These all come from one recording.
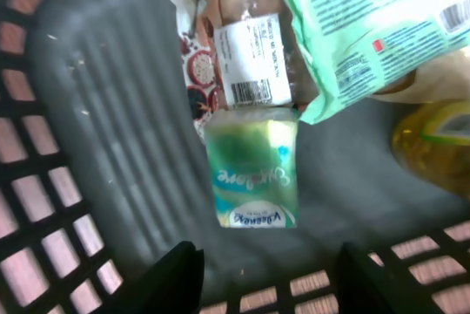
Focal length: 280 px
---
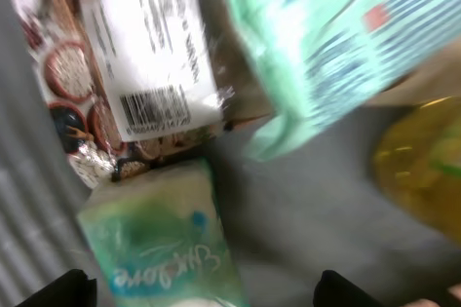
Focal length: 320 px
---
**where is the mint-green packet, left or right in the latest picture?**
left

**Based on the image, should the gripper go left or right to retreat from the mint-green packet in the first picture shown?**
left

